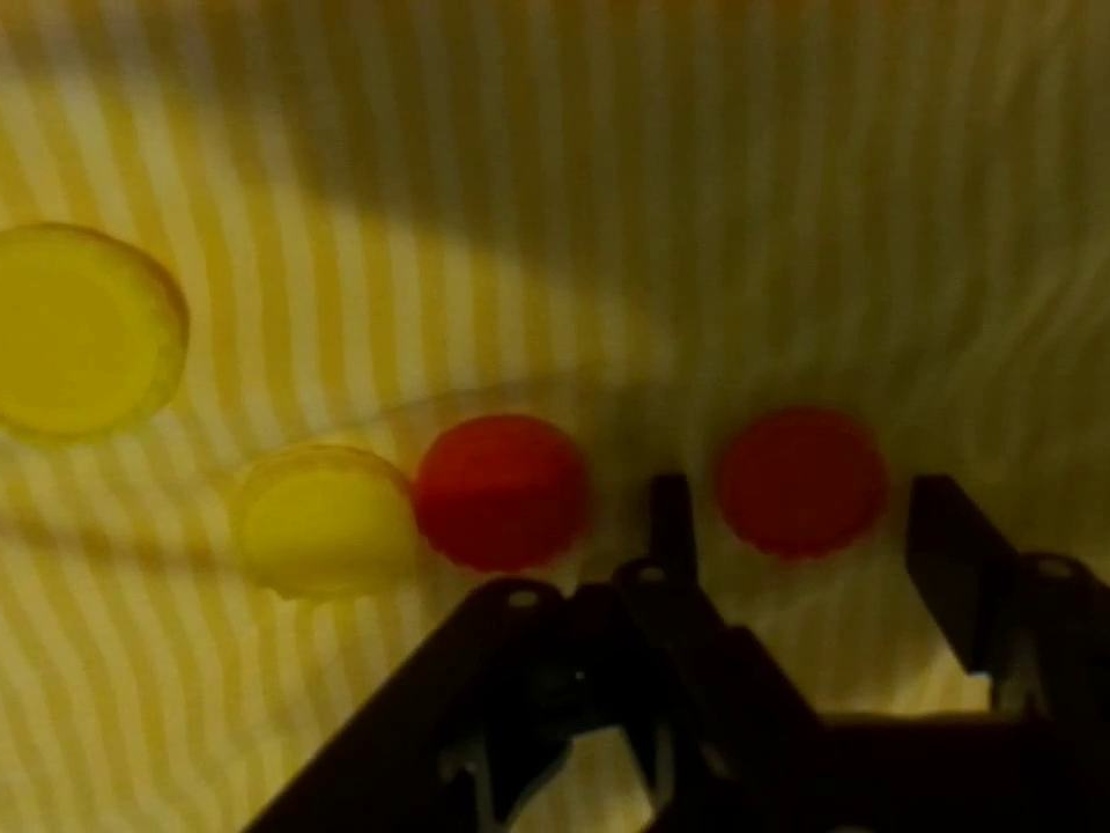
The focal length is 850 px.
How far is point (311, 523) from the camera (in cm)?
14.7
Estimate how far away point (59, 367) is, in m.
0.130
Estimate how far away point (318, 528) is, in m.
0.148
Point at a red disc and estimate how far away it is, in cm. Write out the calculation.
Position in the image: (803, 484)
Edges: (725, 521), (875, 446)
Apparent span = sqrt((875 - 725)^2 + (521 - 446)^2) = 168 px
True span: about 3.0 cm
Depth = focal length * true span / apparent span = 850 * 3.0 / 168 = 15.2 cm
